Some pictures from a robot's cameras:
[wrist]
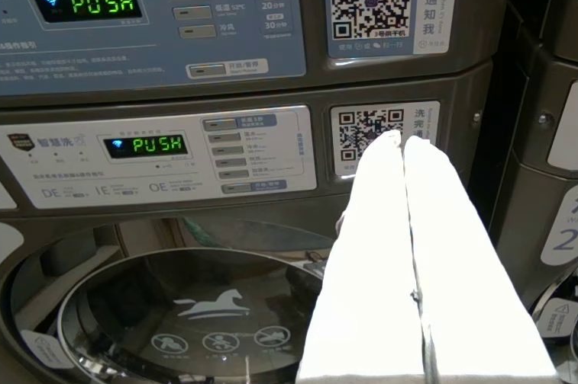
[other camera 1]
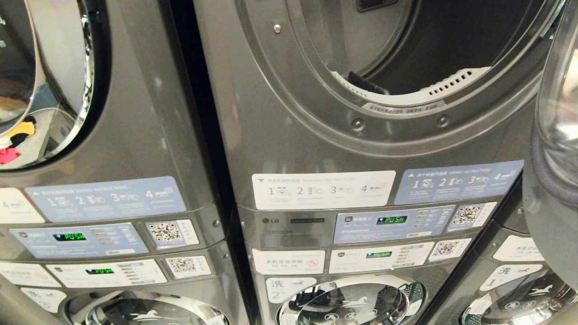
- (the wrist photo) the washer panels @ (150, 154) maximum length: 28.8 cm
